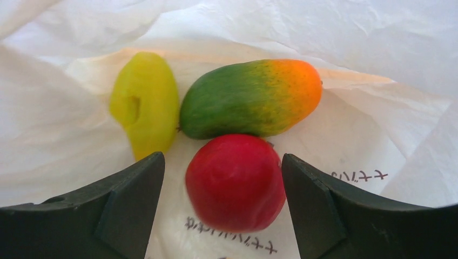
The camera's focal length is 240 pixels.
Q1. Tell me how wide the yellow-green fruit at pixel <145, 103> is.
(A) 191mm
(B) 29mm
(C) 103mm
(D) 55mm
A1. D

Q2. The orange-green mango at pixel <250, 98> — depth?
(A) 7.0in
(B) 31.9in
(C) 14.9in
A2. A

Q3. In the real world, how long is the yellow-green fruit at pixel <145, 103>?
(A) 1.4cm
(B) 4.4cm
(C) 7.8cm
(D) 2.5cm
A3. C

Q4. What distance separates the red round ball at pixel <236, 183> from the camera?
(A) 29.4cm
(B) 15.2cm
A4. B

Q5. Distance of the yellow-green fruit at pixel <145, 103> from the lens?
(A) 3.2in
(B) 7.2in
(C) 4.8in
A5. B

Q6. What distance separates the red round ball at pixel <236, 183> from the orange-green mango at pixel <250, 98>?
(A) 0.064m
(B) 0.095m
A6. A

